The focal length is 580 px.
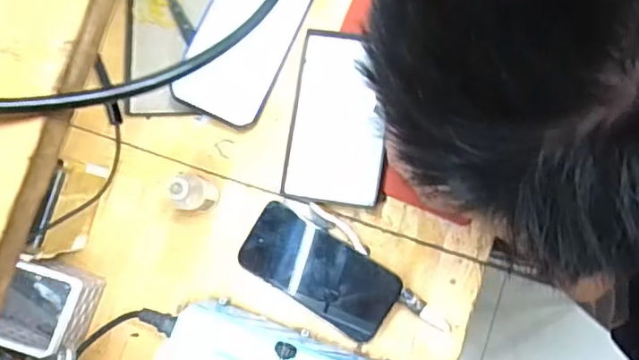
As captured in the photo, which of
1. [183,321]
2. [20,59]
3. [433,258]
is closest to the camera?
[20,59]

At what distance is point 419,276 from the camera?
579 millimetres

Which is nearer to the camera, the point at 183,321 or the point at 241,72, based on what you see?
the point at 183,321

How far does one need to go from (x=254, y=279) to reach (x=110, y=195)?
182 millimetres

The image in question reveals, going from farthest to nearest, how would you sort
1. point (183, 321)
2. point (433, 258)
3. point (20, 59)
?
point (433, 258)
point (183, 321)
point (20, 59)

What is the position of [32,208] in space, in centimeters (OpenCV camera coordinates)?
(-10.9, 1.1, 22.0)

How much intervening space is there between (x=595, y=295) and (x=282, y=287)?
1.048 feet

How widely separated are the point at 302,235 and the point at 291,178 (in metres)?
0.06

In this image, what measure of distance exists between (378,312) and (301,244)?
0.332ft

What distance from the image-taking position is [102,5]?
220mm

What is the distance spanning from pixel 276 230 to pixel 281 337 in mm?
104

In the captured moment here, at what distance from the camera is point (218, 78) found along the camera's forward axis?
58.6cm

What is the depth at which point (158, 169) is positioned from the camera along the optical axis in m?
0.61

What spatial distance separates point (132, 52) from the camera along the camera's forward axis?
0.61 metres

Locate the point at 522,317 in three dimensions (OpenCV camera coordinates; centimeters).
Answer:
(41.7, 28.3, 118.7)

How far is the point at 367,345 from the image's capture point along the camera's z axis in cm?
58.0

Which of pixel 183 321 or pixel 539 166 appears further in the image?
pixel 183 321

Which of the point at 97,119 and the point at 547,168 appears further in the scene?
the point at 97,119

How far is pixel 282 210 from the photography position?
22.72 inches

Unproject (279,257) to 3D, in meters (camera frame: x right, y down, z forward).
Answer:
(-0.040, 0.078, 0.582)

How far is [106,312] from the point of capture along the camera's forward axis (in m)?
0.61

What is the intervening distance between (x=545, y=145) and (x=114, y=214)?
1.642ft

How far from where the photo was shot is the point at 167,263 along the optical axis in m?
0.61
